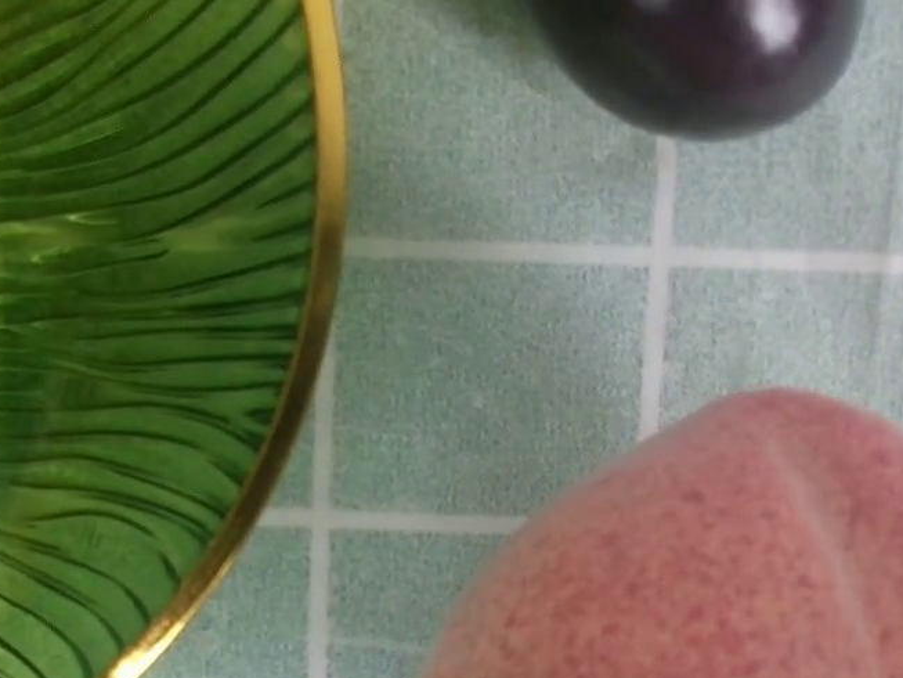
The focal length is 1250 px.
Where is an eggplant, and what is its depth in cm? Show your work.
Pixel: (701, 67)
Endpoints: (564, 69), (844, 69)
Size in the image = 844 - 564 = 280 px
True size ≈ 3.4 cm
Distance from the camera = focal length · true size / size in the image = 1250 · 3.4 / 280 = 15.2 cm
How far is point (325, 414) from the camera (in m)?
0.187
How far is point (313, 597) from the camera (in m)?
0.191
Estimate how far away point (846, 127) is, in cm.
18.2
